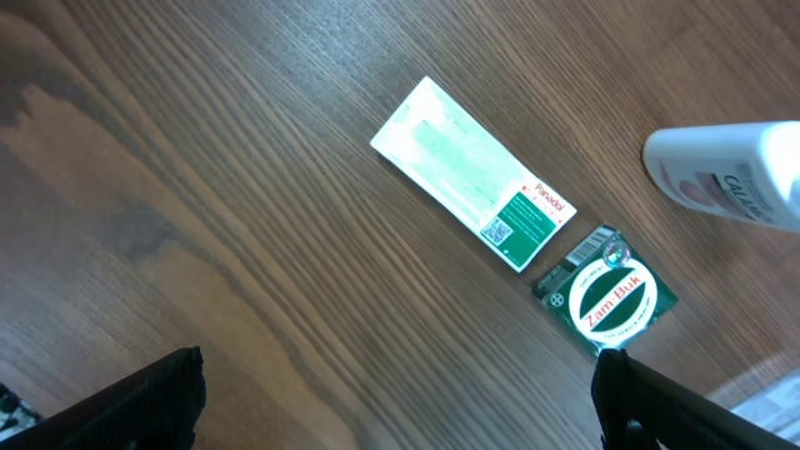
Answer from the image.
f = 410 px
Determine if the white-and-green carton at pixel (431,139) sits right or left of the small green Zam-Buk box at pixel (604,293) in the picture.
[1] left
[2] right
1
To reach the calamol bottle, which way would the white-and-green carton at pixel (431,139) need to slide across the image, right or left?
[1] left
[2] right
2
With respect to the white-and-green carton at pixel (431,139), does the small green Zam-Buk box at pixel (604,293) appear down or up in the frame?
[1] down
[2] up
1
